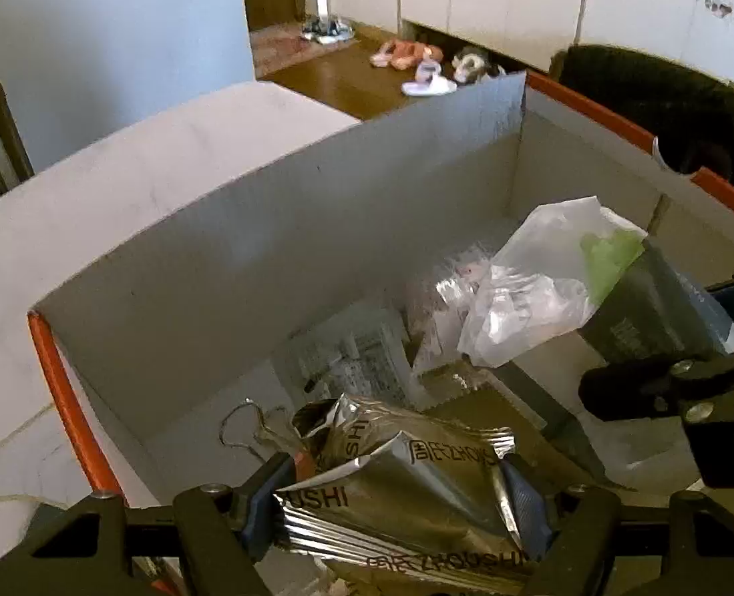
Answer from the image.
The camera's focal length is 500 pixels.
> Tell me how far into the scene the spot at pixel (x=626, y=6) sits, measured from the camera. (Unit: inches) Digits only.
53.9
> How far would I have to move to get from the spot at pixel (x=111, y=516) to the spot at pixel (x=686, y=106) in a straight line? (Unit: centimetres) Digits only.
61.2
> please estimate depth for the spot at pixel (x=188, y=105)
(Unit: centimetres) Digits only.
47.9
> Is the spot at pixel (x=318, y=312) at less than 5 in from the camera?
no
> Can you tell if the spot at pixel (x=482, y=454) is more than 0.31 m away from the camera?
no
